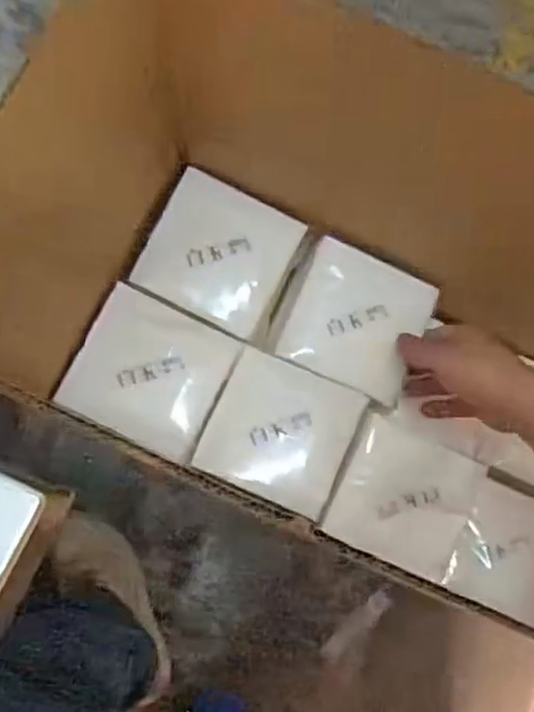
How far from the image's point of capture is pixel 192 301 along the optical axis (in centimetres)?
61.5

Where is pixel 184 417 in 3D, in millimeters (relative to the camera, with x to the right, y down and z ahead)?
(-69, 52, 602)

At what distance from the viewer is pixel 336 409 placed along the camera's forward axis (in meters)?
0.61

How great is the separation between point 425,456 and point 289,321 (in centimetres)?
16.8

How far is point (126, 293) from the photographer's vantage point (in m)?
0.61

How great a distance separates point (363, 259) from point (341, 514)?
0.22 m

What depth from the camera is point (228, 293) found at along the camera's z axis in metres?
0.62

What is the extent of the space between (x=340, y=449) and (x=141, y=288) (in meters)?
0.22

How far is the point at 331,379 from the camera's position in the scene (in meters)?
0.62

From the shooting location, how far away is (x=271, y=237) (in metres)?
0.63

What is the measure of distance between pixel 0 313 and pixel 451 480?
0.40 metres

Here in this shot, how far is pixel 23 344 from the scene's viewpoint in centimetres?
58.1

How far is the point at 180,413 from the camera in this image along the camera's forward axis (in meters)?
0.60

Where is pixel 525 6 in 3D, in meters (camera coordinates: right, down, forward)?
(0.430, -0.579, 1.196)

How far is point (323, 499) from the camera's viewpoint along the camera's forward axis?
0.59 m

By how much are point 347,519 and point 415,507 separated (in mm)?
61

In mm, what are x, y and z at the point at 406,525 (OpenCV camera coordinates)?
(118, 143, 585)

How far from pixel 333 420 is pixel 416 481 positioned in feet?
0.29
